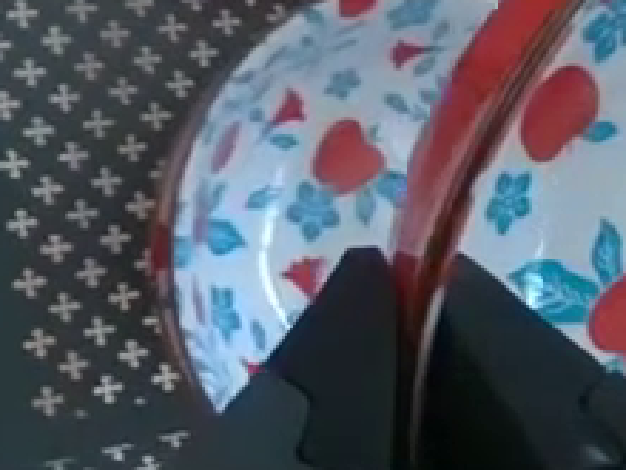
<question>How far off is the patterned mini bowl located at (x=257, y=200) from whoever took this picture?
Options: 80 millimeters | 235 millimeters | 137 millimeters | 403 millimeters</question>
<answer>235 millimeters</answer>
<question>I want the depth gap: how far behind the surface at (x=425, y=286) is the surface at (x=291, y=291)?
Options: 161 millimeters | 94 millimeters | 55 millimeters | 32 millimeters</question>
<answer>161 millimeters</answer>
<question>At what distance from the camera does the surface at (x=340, y=206) appear?
Options: 248 millimeters | 472 millimeters</question>
<answer>248 millimeters</answer>
<question>Give me the range from the camera to the surface at (x=453, y=329).
Options: 86 millimeters | 236 millimeters | 52 millimeters | 142 millimeters</question>
<answer>86 millimeters</answer>
